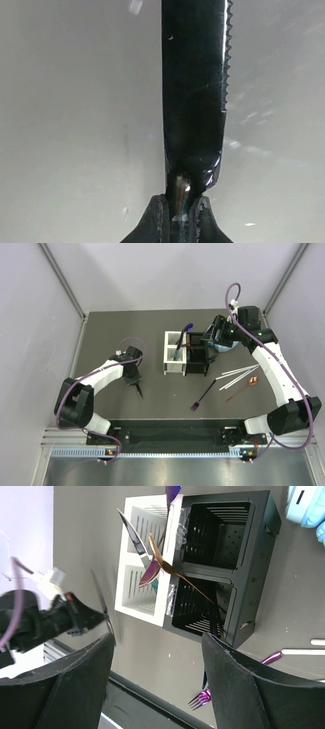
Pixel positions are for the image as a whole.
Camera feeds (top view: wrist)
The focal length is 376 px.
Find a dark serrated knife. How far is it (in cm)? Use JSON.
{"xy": [196, 52], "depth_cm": 10.3}
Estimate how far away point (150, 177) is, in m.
0.169
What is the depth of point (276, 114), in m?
0.155
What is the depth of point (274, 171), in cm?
17.2
